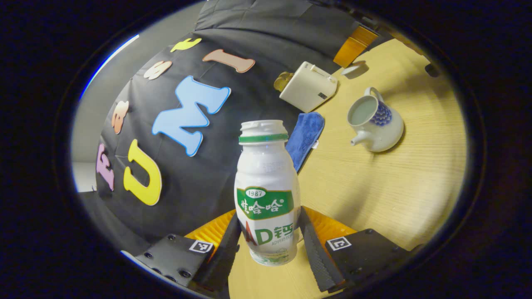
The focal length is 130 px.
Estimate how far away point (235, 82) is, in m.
0.54
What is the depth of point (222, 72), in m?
0.54
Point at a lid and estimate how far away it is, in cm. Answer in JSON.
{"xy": [261, 131], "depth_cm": 9.2}
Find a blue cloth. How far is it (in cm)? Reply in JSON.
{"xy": [311, 121], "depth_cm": 43.1}
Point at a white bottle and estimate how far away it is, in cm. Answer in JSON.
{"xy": [267, 184], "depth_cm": 8.6}
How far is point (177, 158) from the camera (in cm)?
50.2
